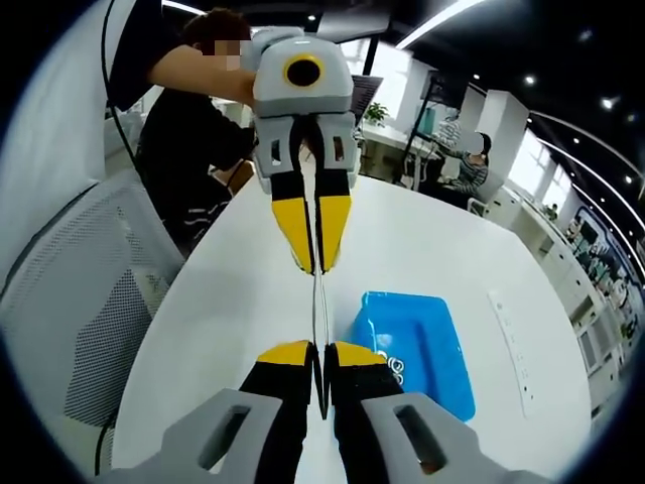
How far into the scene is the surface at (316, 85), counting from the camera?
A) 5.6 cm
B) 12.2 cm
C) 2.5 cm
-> B)
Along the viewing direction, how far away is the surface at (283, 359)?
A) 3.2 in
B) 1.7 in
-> A)
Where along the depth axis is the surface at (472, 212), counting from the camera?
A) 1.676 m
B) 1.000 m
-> A)
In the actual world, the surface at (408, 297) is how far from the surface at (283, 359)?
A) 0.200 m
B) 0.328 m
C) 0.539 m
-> A)
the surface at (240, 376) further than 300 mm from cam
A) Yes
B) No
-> B)
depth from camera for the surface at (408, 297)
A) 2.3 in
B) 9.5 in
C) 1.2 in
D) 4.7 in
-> B)
